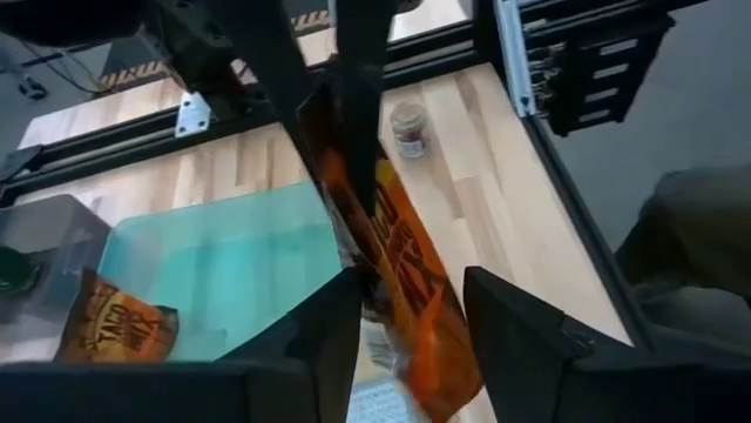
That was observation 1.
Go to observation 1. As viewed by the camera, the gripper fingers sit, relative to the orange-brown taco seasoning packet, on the right.
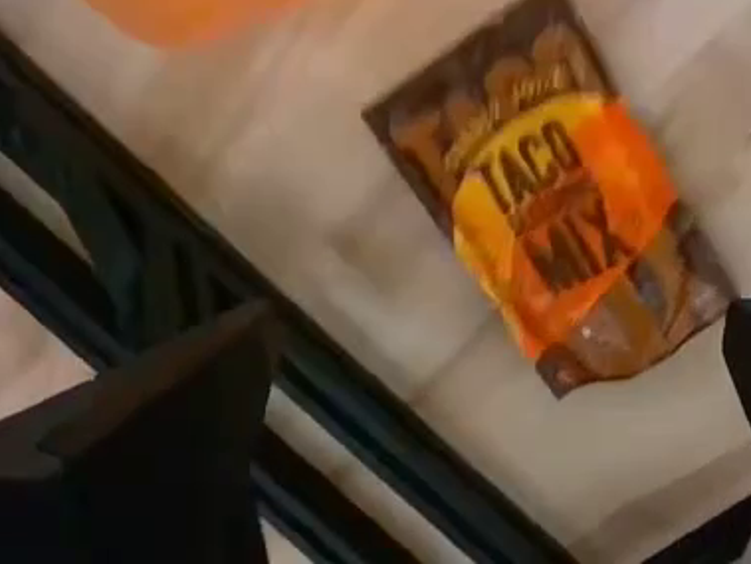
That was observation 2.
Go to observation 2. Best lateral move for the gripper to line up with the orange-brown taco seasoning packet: right.
